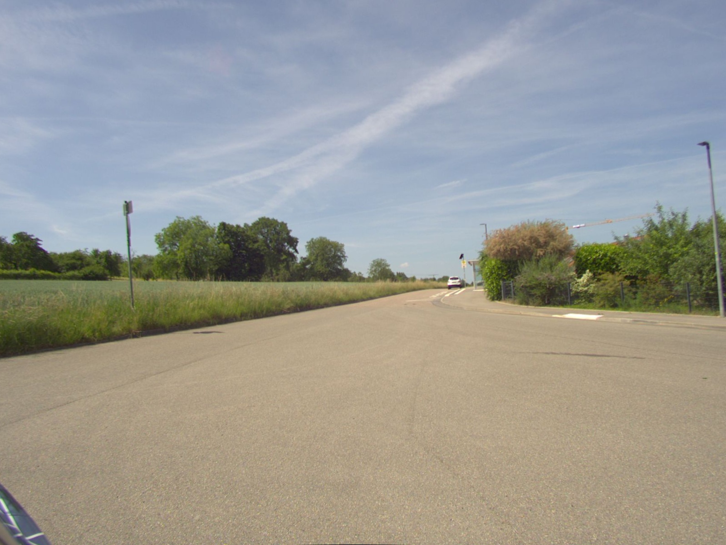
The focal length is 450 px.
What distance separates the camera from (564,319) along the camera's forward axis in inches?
739

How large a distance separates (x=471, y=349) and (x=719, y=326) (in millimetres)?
9744

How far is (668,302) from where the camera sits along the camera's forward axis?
17.8m

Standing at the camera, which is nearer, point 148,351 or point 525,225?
point 148,351

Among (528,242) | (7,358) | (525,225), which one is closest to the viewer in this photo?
(7,358)

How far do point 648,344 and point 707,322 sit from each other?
6379 mm

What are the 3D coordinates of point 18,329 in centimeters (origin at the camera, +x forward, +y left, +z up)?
(919, 706, -113)

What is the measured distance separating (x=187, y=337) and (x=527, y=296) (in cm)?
1753

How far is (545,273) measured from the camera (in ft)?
77.2

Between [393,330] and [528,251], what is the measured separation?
49.0 ft

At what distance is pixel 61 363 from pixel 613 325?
16.1 m

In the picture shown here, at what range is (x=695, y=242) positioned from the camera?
17737mm

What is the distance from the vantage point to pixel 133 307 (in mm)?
12415

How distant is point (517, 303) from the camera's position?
24.3 m

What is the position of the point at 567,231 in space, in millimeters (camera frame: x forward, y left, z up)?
(25187, -11300, 2186)

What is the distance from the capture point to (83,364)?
26.7 ft

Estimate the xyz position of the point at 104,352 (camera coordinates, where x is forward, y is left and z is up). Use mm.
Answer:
(9534, 5490, -1646)

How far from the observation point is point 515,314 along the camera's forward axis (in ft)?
69.8

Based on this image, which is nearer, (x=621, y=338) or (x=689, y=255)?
(x=621, y=338)

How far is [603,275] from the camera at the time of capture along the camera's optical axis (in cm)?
2554

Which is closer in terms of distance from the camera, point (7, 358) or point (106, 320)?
point (7, 358)

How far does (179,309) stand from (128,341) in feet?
8.78

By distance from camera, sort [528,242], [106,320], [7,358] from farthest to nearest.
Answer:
[528,242] → [106,320] → [7,358]
